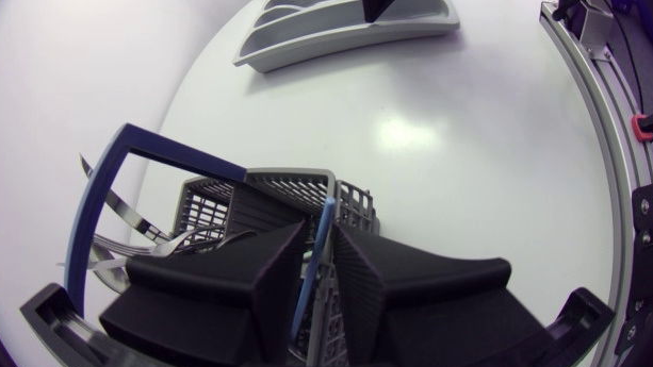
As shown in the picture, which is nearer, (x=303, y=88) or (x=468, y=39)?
(x=468, y=39)

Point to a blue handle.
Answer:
[104,203]

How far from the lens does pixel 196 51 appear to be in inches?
26.00

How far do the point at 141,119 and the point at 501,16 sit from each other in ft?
2.755

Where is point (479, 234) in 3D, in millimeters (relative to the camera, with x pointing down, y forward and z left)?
(48, 181, -136)

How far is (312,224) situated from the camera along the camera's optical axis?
0.733ft

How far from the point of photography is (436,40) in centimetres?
25.9

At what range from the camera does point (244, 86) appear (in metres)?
0.409

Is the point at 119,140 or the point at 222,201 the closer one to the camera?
the point at 119,140

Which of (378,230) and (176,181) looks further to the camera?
(176,181)

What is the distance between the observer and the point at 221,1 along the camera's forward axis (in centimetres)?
71.6

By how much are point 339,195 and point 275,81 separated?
31.6 centimetres

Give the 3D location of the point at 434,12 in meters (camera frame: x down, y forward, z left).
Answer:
(-0.249, 0.265, -0.164)

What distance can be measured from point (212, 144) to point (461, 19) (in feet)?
1.509

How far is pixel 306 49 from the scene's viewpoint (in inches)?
12.40

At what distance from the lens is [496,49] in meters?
0.215

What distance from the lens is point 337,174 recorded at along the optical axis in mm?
265

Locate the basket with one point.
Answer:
[217, 207]

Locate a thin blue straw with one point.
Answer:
(323,227)

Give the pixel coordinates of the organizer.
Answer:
(306,33)

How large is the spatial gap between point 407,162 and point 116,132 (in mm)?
237
